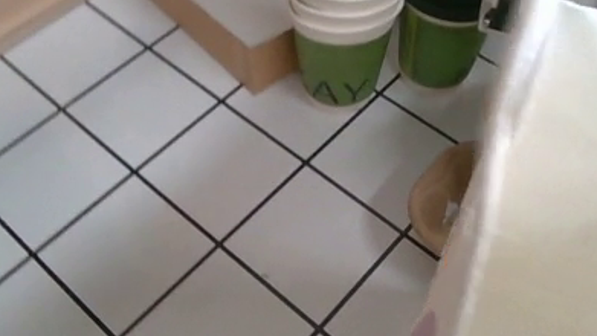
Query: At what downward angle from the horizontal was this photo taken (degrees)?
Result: 56
